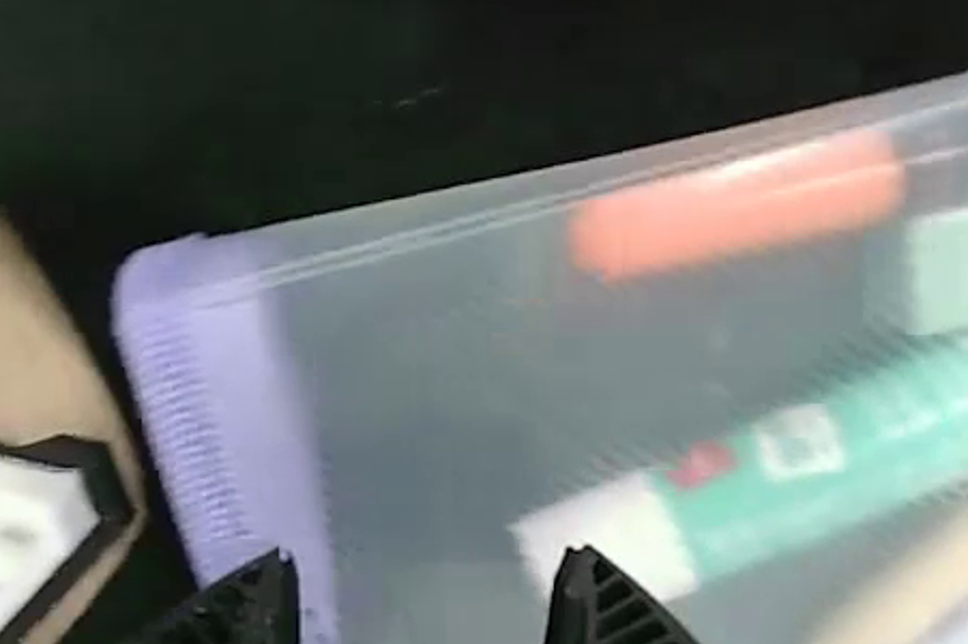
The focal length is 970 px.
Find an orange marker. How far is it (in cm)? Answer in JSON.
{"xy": [842, 181], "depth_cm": 14.3}
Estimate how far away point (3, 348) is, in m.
0.155
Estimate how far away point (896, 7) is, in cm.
13.8
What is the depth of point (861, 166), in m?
0.142
